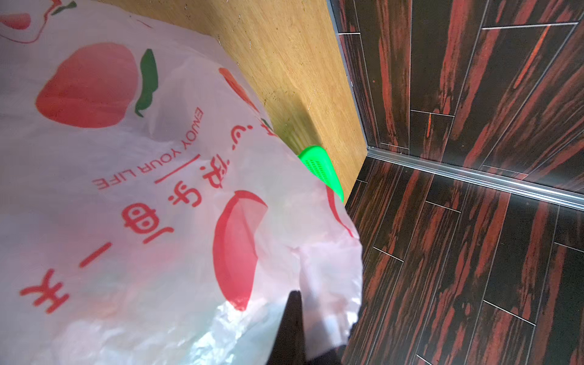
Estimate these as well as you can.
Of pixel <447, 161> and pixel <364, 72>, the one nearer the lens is pixel <364, 72>.
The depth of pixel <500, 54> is 36.7 centimetres.
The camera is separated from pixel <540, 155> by 52.2 centimetres.
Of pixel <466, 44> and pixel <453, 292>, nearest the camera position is pixel <466, 44>.
